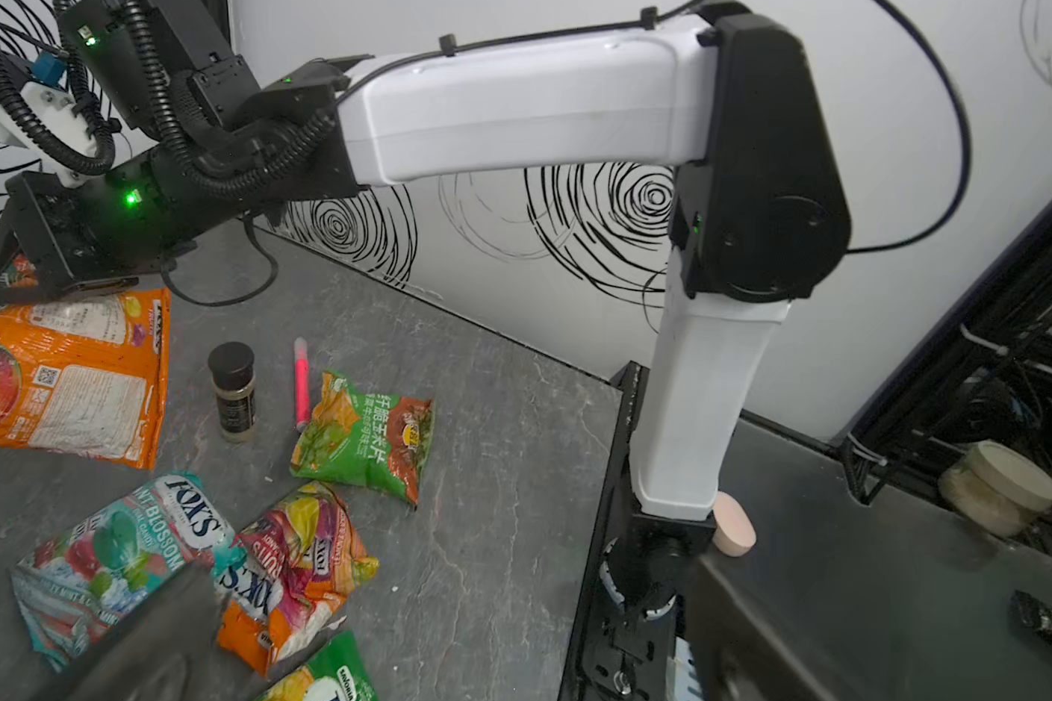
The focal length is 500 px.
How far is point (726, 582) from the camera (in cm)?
8.1
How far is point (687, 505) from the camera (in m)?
0.373
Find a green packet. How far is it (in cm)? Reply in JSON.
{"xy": [366, 439], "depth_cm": 50.3}
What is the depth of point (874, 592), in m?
0.524
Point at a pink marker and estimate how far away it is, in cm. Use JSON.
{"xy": [302, 349], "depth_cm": 63.4}
